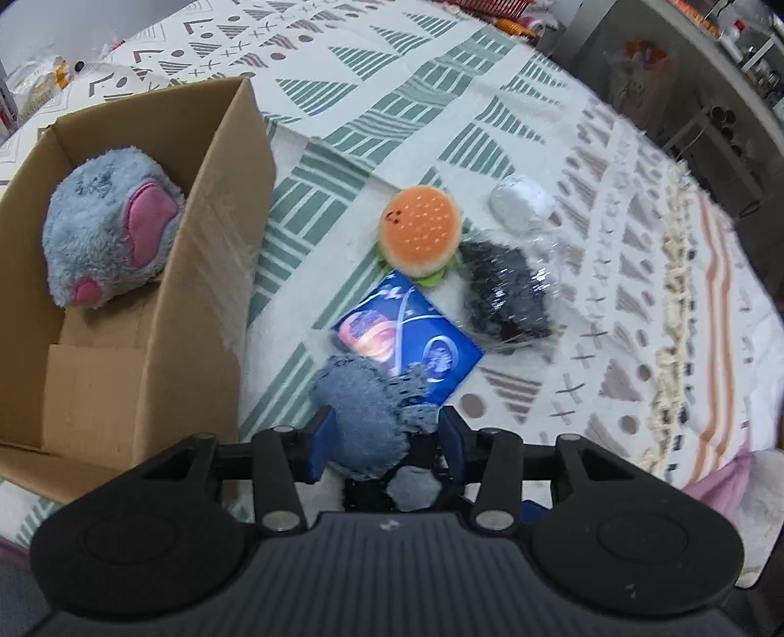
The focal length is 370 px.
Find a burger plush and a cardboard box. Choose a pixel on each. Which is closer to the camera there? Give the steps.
Burger plush: pixel (421, 230), depth: about 21.1 cm
Cardboard box: pixel (205, 274), depth: about 13.0 cm
Depths: 13.0 < 21.1
Answer: cardboard box
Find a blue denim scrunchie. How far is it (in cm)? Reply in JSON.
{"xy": [362, 416], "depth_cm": 17.6}
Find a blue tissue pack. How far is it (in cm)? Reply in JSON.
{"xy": [406, 343], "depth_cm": 19.6}
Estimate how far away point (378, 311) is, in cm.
19.9
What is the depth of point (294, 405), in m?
0.197
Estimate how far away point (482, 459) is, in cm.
10.0
